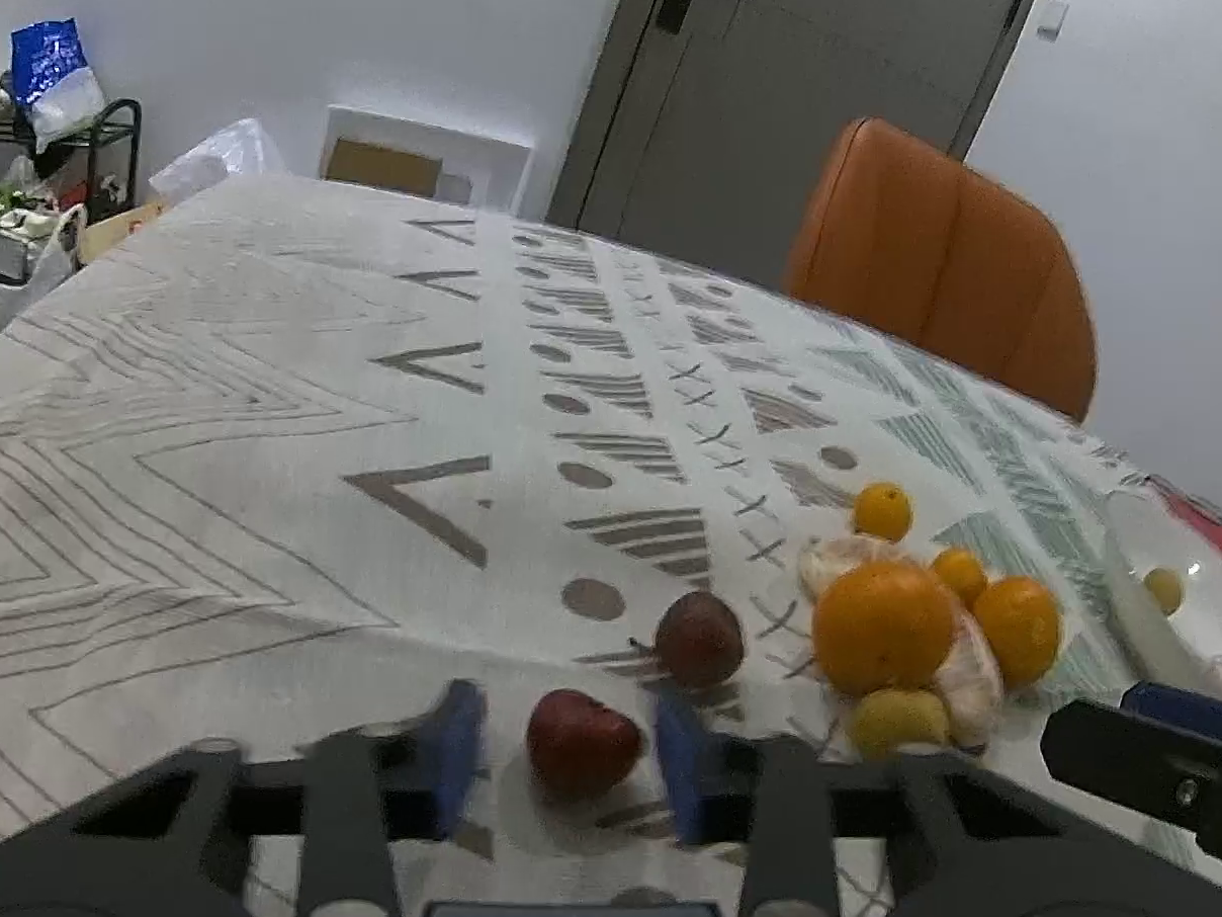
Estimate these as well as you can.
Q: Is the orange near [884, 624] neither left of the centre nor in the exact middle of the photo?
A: yes
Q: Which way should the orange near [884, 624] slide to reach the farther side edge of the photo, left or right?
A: left
